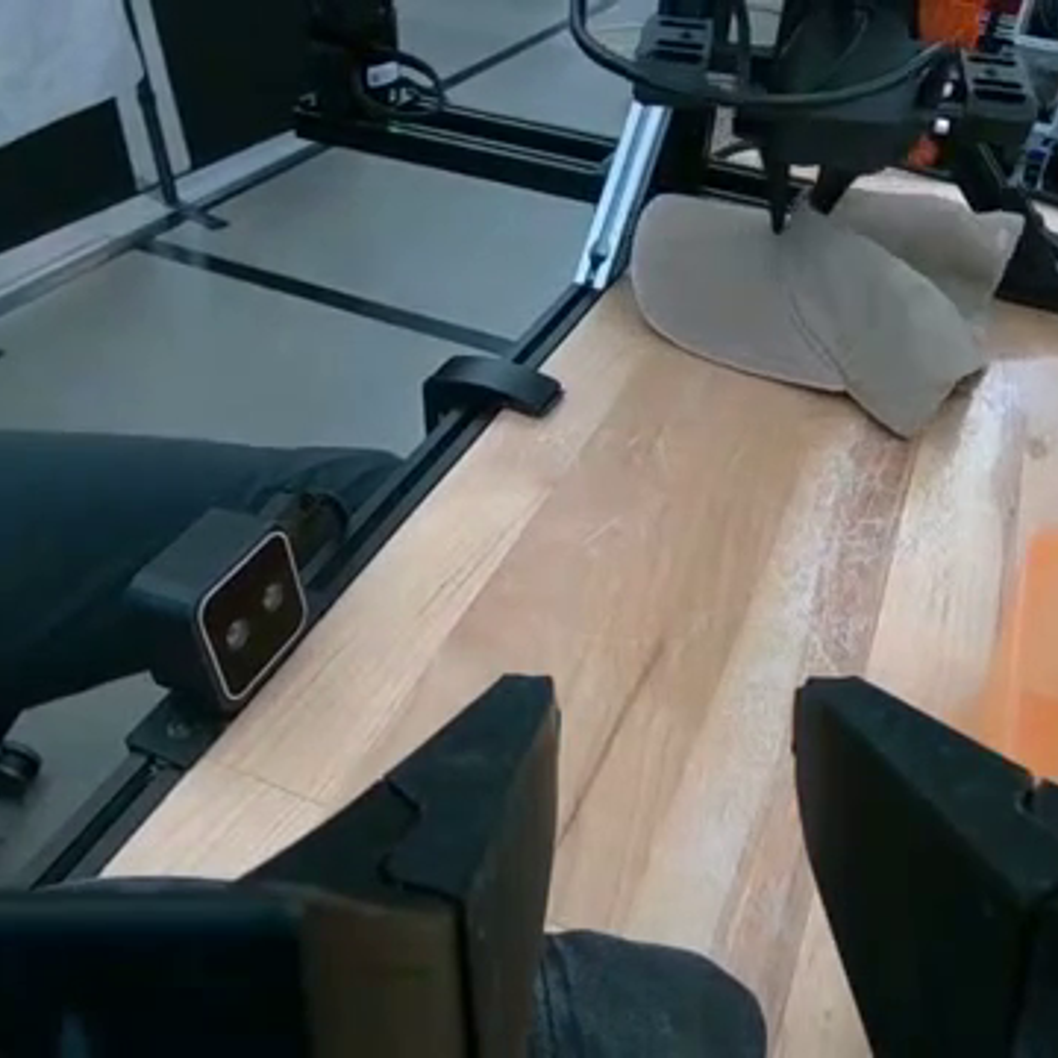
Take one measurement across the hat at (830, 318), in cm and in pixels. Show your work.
Actual size ≈ 17.2 cm
Edges: (636, 291), (973, 339)
Size in pixels = sqrt((973 - 636)^2 + (339 - 291)^2) = 340 px
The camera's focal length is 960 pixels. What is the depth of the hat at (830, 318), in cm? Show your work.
Depth = focal length * actual size / size in pixels = 960 * 17.2 / 340 = 48.6 cm
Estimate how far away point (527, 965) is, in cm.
8.4
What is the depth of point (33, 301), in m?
2.182
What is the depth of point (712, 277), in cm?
49.4
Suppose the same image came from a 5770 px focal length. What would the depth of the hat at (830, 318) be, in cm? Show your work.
Depth = focal length * actual size / size in pixels = 5770 * 17.2 / 340 = 291.9 cm
